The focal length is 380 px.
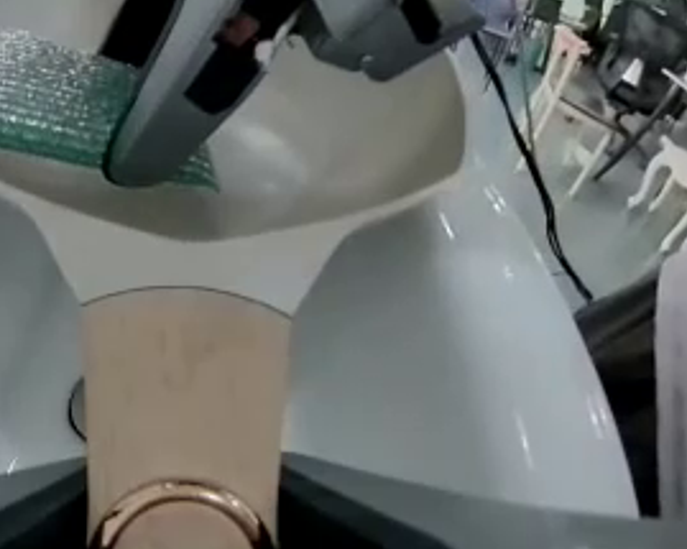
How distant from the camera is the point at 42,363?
0.17 metres

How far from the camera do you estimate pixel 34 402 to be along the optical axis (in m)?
0.16

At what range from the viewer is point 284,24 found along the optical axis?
11.8 centimetres

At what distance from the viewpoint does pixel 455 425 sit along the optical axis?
198 mm

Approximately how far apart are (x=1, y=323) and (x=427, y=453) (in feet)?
0.76

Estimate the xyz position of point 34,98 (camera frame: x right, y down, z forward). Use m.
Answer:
(-0.111, -0.071, 0.106)

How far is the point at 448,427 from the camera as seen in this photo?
0.20m

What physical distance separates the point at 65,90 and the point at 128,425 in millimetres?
133

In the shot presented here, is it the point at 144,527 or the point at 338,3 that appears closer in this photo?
the point at 144,527

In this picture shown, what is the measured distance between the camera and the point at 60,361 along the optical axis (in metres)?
0.18

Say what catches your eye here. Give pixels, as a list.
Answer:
- handle [180,389]

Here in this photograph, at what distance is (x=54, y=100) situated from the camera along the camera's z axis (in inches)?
4.42

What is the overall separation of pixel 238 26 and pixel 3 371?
0.657ft

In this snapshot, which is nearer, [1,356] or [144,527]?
[144,527]

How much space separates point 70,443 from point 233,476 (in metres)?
0.17

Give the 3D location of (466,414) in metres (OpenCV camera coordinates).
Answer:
(0.064, 0.069, 0.201)

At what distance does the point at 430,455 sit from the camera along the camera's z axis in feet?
0.63
